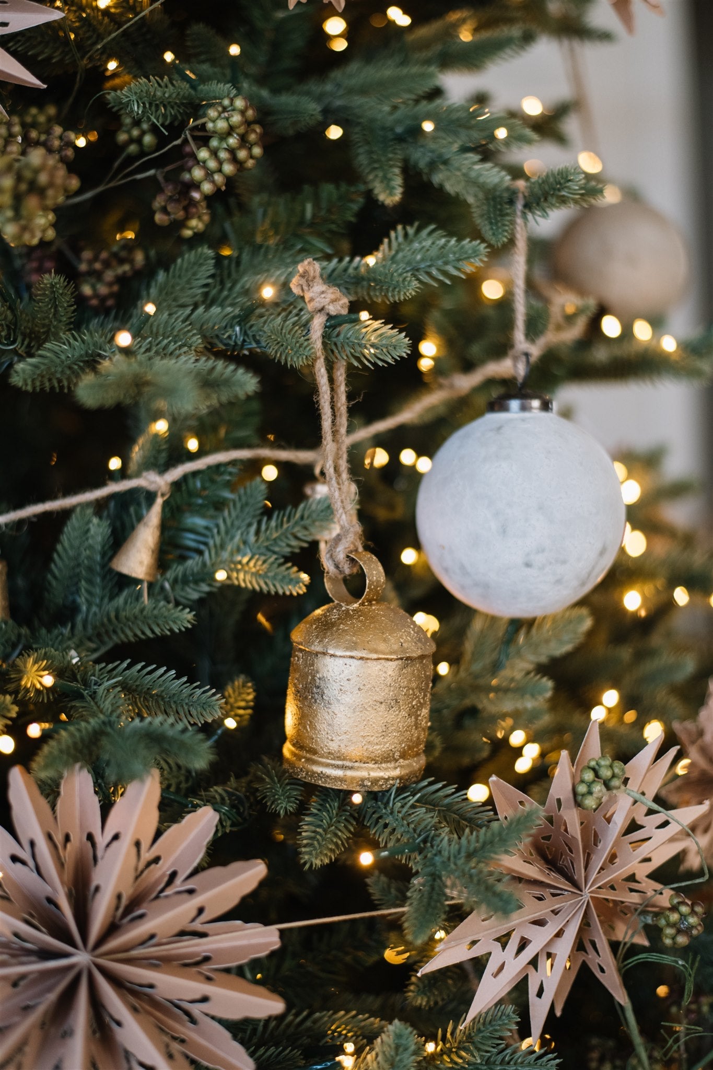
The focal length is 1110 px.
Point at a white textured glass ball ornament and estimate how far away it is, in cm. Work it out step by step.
Position in the image: (521, 510)
Edges: (510, 615), (532, 395)
Apparent size = √((532 - 510)² + (615 - 395)²) = 221 px
Real size ≈ 9.4 cm
Depth = focal length · real size / apparent size = 1110 · 9.4 / 221 = 47.2 cm
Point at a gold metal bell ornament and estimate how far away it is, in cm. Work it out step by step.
Position in the image: (359, 690)
Edges: (353, 789), (363, 551)
Apparent size = √((363 - 353)² + (789 - 551)²) = 238 px
Real size ≈ 9.6 cm
Depth = focal length · real size / apparent size = 1110 · 9.6 / 238 = 44.8 cm
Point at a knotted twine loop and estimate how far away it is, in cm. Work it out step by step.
Position in the image: (330, 417)
Edges: (311, 259), (348, 573)
Apparent size = √((348 - 311)² + (573 - 259)²) = 316 px
Real size ≈ 13.2 cm
Depth = focal length · real size / apparent size = 1110 · 13.2 / 316 = 46.4 cm
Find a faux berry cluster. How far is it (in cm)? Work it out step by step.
Position in the image: (210, 165)
Edges: (167, 226), (250, 104)
Apparent size = √((250 - 167)² + (226 - 104)²) = 148 px
Real size ≈ 6.2 cm
Depth = focal length · real size / apparent size = 1110 · 6.2 / 148 = 46.5 cm
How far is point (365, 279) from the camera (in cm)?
47.3
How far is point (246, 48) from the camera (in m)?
0.54
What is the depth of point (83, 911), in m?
0.39
